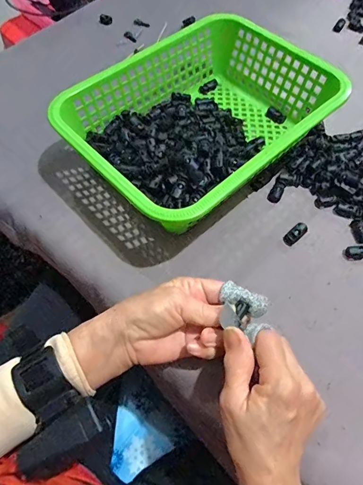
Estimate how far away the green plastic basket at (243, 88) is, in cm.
43.0
